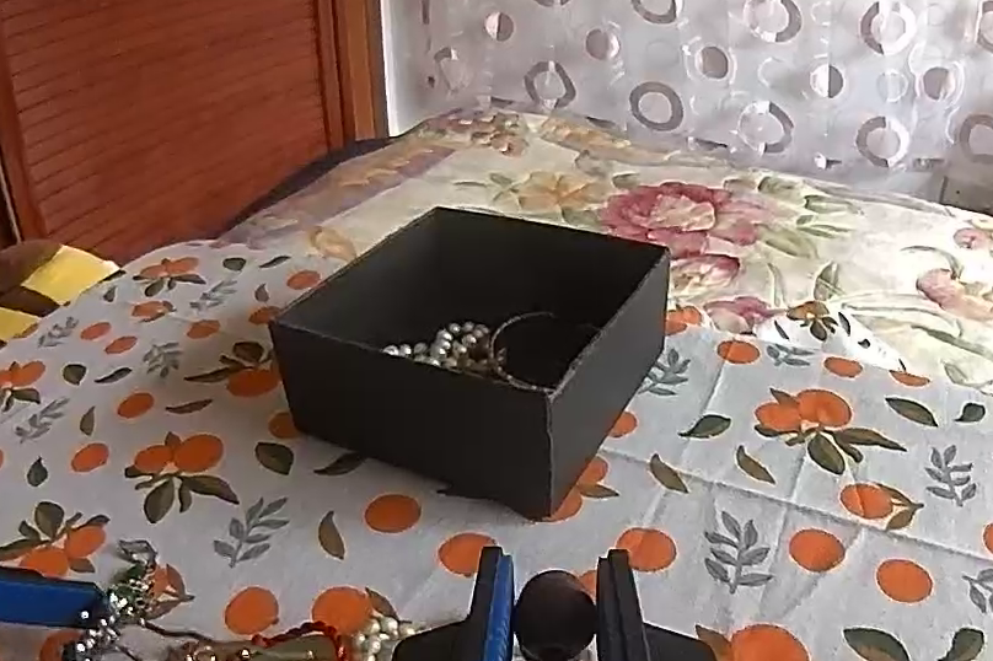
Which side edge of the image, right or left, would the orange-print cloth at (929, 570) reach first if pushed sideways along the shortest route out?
right

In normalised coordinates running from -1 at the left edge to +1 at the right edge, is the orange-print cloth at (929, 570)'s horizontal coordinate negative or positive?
positive

